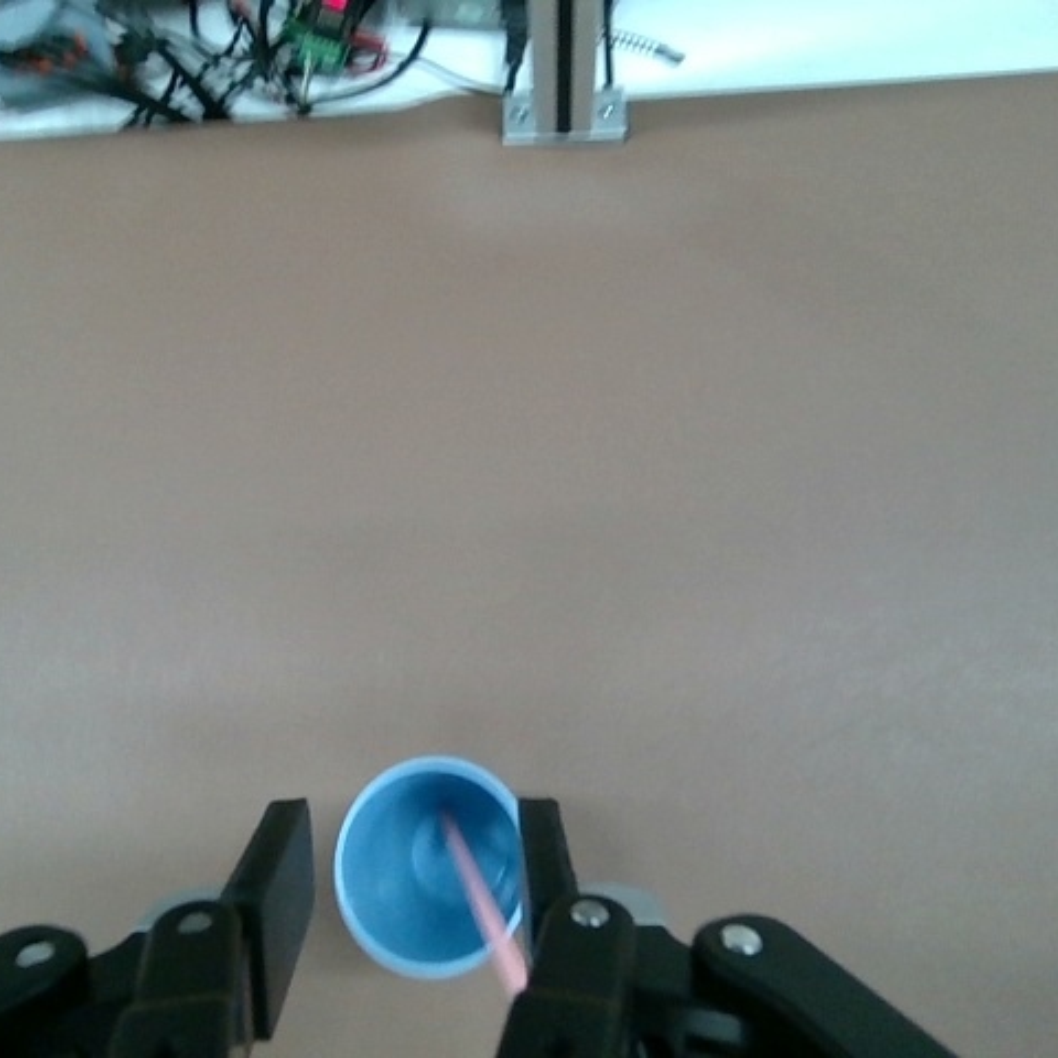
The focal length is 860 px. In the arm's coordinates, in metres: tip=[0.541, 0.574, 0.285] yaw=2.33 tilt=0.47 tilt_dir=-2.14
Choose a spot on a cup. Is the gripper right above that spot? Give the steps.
Cup: pixel (395, 882)
Where the gripper would land: (513, 837)
Offset right in the image: about -0.050 m
Offset up in the image: about -0.018 m
Image right, in the arm's axes = (cos(yaw), sin(yaw)) = (cos(2.33), sin(2.33)) = (-0.688, 0.725)
Image up, in the arm's axes = (-sin(yaw), cos(yaw)) = (-0.725, -0.688)
Move = offset right * image right + offset up * image up = -0.050 * (-0.688, 0.725) + (-0.018) * (-0.725, -0.688) = (0.047, -0.024) m
New position = tip + move = (0.541, 0.574) + (0.047, -0.024) = (0.588, 0.550) m
Length of the move = sqrt(0.047^2 + (-0.024)^2) = 0.053 m
Lined up (within 0.02 m)? 0.053 >= 0.02, so no
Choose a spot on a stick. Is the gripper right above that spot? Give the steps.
Stick: pixel (477, 891)
Where the gripper would land: (513, 837)
Offset right in the image: about -0.013 m
Offset up in the image: about -0.022 m
Image right, in the arm's axes = (cos(yaw), sin(yaw)) = (cos(2.33), sin(2.33)) = (-0.688, 0.725)
Image up, in the arm's axes = (-sin(yaw), cos(yaw)) = (-0.725, -0.688)
Move = offset right * image right + offset up * image up = -0.013 * (-0.688, 0.725) + (-0.022) * (-0.725, -0.688) = (0.025, 0.006) m
New position = tip + move = (0.541, 0.574) + (0.025, 0.006) = (0.566, 0.580) m
Length of the move = sqrt(0.025^2 + 0.006^2) = 0.026 m
Lined up (within 0.02 m)? 0.026 >= 0.02, so no
